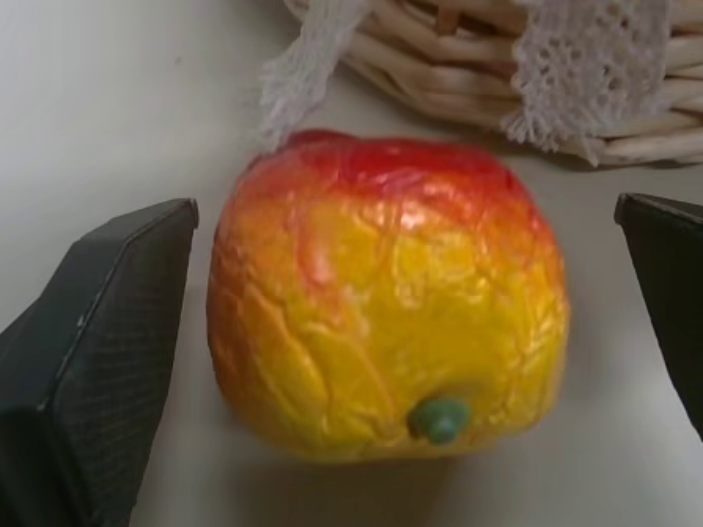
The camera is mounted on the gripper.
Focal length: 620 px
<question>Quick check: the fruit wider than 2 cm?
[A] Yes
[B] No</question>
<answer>A</answer>
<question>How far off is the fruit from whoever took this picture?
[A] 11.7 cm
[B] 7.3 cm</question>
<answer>B</answer>
